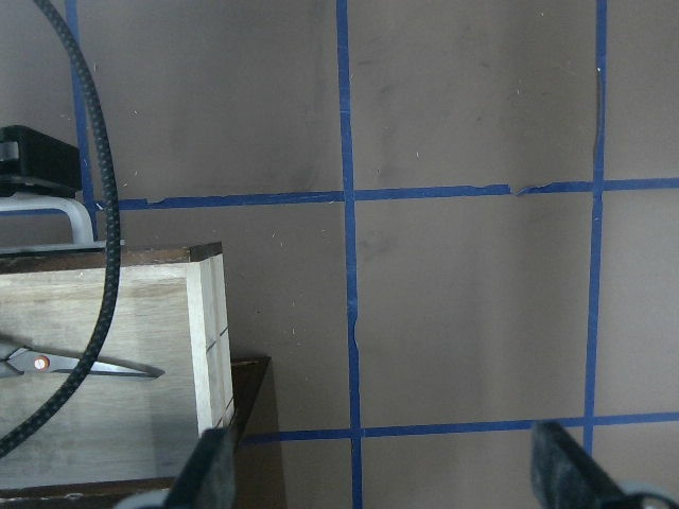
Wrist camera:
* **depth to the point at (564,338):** 49cm
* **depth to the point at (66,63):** 44cm
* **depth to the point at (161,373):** 36cm
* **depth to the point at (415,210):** 47cm
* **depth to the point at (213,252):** 33cm
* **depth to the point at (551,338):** 49cm
